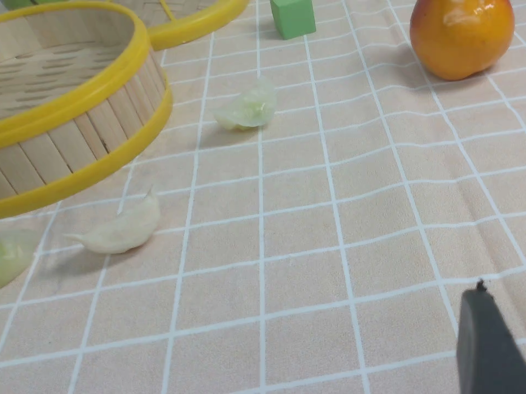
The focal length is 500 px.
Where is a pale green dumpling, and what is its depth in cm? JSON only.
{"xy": [247, 113], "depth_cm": 39.4}
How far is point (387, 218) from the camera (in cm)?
30.3
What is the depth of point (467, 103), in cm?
38.1
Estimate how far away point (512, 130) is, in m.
0.35
